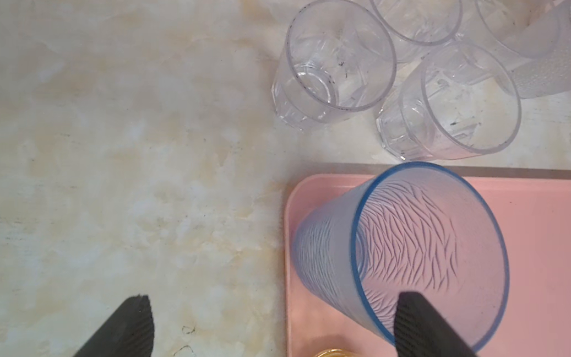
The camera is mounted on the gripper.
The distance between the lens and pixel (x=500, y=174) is 38.0 cm.
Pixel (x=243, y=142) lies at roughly 31.7 cm from the camera.
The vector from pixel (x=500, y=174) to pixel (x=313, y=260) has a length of 24.7 cm.
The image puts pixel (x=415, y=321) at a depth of 9.1 cm.
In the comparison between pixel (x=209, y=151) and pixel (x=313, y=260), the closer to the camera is pixel (x=313, y=260).
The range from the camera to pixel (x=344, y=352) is 31.1 cm.
